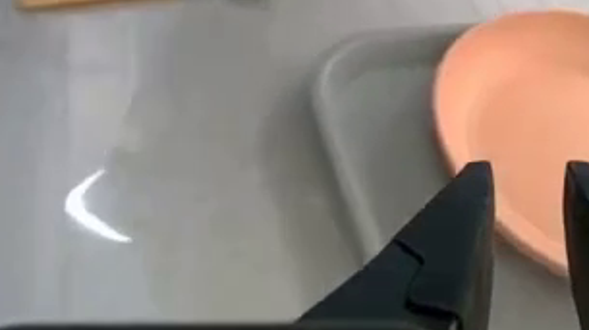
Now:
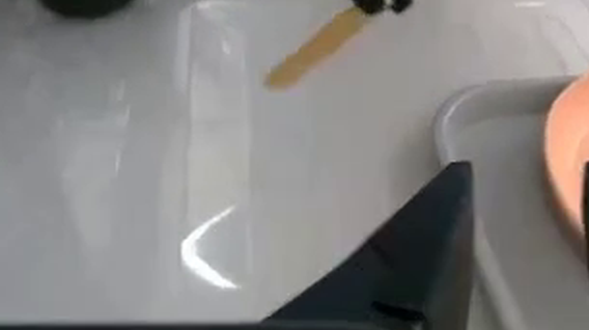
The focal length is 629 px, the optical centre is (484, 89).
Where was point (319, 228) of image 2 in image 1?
[173, 200]
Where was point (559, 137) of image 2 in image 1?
[452, 89]
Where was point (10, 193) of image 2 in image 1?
out of view
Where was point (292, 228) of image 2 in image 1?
[140, 202]
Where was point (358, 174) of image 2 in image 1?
[222, 136]
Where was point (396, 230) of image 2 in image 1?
on the gripper
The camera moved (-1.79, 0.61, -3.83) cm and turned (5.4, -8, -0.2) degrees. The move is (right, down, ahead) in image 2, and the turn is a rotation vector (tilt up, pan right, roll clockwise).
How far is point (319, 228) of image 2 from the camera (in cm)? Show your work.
Same point in image 1: (173, 200)
Lens distortion: small
Corrected for the turn = (173, 200) rotated by (-5.4, 8, 0.2) degrees = (270, 253)
Parallax in x = 270 - 319 = -49 px
Pixels from centre = 270 - 484 = -214 px
Depth = (focal length * move right - pixels from centre * move ahead) / parallax = (629 * (-1.79) - (-214) * (-3.83)) / (-49) = (-1125.91 - 819.62) / (-49) = -1945.53 / (-49) = 39.7 cm
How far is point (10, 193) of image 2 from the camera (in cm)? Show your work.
Same point in image 1: out of view, so can't triangulate
Depth by eye: about 37.0 cm
